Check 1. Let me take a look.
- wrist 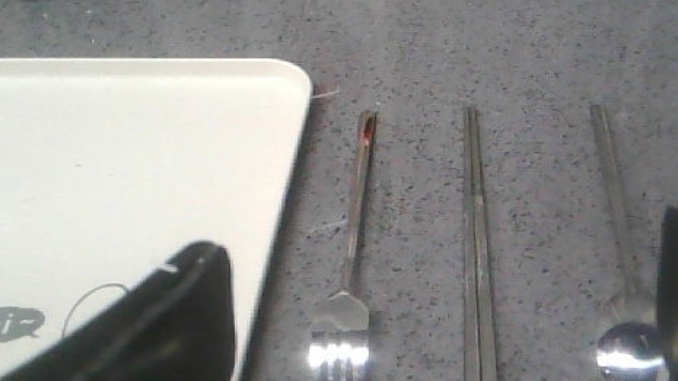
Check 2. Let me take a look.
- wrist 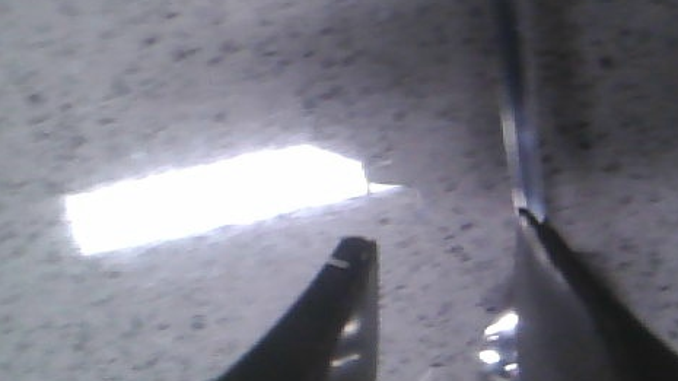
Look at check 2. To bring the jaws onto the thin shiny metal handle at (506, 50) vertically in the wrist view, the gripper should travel 1.9cm up.
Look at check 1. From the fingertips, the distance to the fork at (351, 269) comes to 23.6cm.
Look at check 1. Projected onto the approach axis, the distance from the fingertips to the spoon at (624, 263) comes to 19.4cm.
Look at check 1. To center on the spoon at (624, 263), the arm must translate right.
